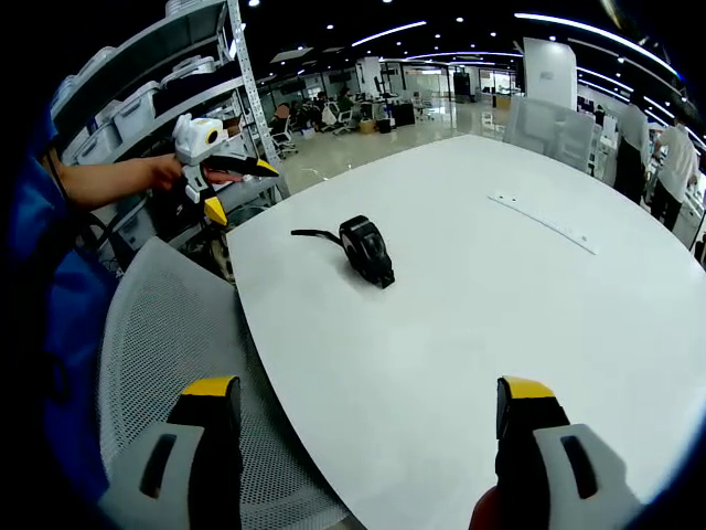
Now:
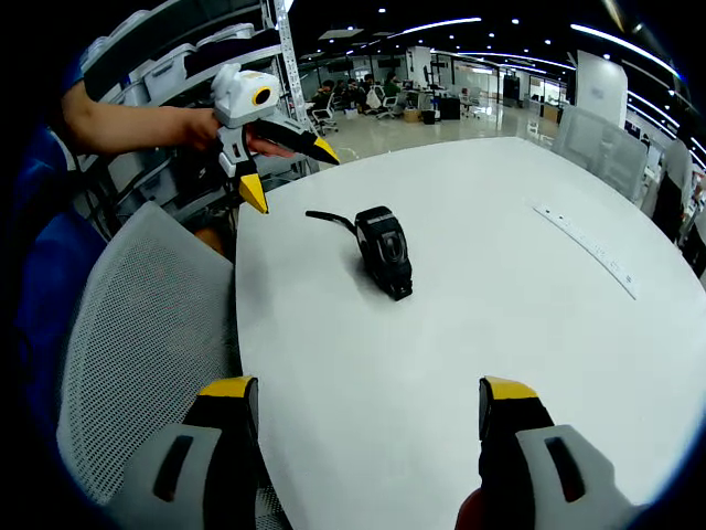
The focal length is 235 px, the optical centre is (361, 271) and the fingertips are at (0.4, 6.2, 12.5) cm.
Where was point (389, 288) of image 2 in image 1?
[376, 279]
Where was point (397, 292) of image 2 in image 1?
[383, 282]
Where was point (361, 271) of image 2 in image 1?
[348, 271]
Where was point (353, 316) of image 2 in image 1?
[350, 307]
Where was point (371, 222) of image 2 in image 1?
[353, 229]
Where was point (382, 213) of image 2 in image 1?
[361, 221]
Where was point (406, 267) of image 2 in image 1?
[387, 260]
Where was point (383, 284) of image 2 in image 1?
[370, 277]
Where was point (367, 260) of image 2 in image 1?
[354, 261]
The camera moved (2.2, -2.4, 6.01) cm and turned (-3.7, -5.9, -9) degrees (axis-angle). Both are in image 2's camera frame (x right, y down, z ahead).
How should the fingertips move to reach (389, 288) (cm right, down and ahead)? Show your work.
In image 1: (376, 279)
Lens distortion: small
With the camera's turn undone = (376, 279) rotated by (3.7, 5.9, 9) degrees = (400, 268)
Shift in y = 268 - 288 = -20 px
Pixels from centre = 268 - 271 = -3 px
Depth = (focal length × move down - pixels from centre × move ahead) / shift = (235 × (-2.4) - (-3) × 6.01) / (-20) = (-564 - (-18.03)) / (-20) = -545.97 / (-20) = 27.3 cm
Right of the camera = (x - centre x) × depth / focal length = (389 - 361) × 27.3 / 235 = 3.3 cm
Down from the camera = (y - centre y) × depth / focal length = (288 - 271) × 27.3 / 235 = 2.0 cm
From the fingertips = (right, down, depth) - fingertips = (3.3, 2.0, 27.3) - (0.4, 6.2, 12.5) = (2.9, -4.2, 14.8) cm
Between the fingers? no
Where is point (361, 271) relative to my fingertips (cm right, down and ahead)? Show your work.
In image 1: (348, 271)
Lens distortion: small
With the camera's turn undone = (348, 271) rotated by (3.7, 5.9, 9) degrees = (373, 256)
Shift in y = 256 - 271 = -15 px
Pixels from centre = 256 - 271 = -15 px
Depth = (focal length × move down - pixels from centre × move ahead) / shift = (235 × (-2.4) - (-15) × 6.01) / (-15) = (-564 - (-90.15)) / (-15) = -473.85 / (-15) = 31.6 cm
Right of the camera = (x - centre x) × depth / focal length = (361 - 361) × 31.6 / 235 = 0.0 cm
Down from the camera = (y - centre y) × depth / focal length = (271 - 271) × 31.6 / 235 = 0.0 cm
From the fingertips = (right, down, depth) - fingertips = (0.0, 0.0, 31.6) - (0.4, 6.2, 12.5) = (-0.4, -6.2, 19.1) cm
Between the fingers? no
